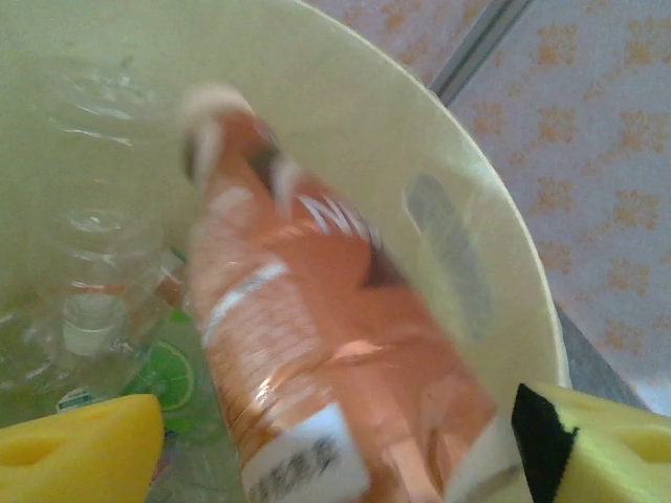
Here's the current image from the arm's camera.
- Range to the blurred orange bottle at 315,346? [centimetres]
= 10.7
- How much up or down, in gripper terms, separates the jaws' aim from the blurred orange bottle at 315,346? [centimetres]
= up by 0.4
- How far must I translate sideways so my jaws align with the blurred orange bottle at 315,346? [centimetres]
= left by 0.5
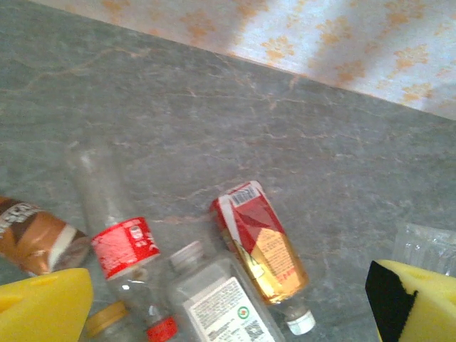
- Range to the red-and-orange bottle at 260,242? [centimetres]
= 31.8
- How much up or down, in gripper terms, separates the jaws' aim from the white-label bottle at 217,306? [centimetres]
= down by 18.4
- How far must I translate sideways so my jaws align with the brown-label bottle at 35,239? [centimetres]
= left by 18.5
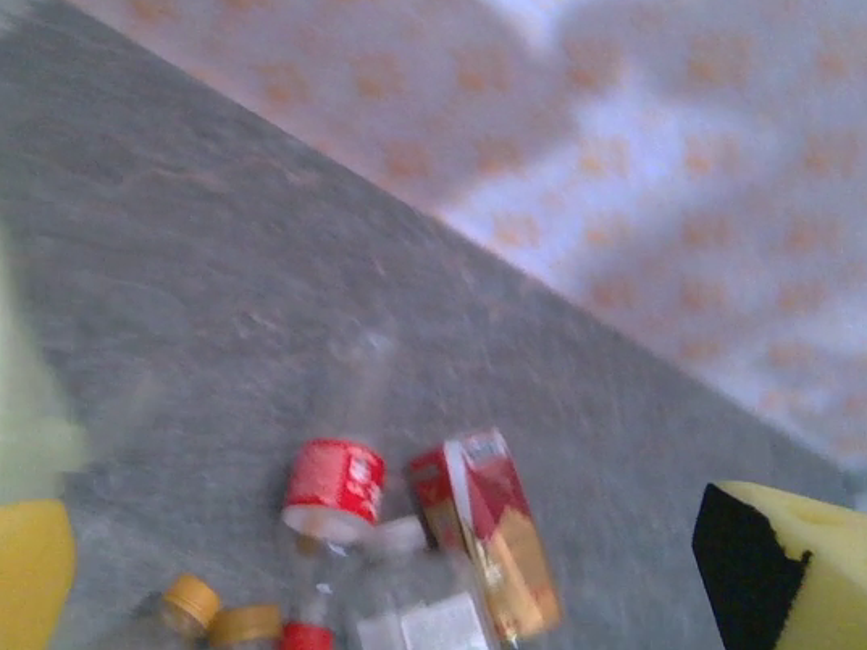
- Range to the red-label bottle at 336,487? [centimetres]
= 40.1
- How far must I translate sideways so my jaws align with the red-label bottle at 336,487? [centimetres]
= left by 2.8
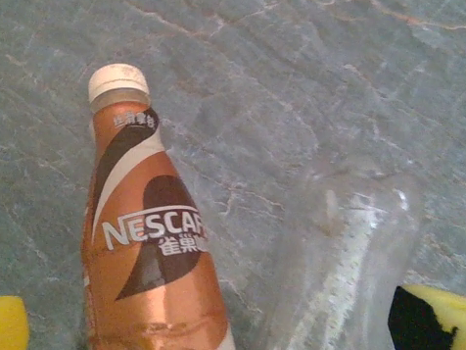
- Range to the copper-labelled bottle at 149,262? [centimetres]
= 14.7
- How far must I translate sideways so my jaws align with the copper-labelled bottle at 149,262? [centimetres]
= left by 2.2
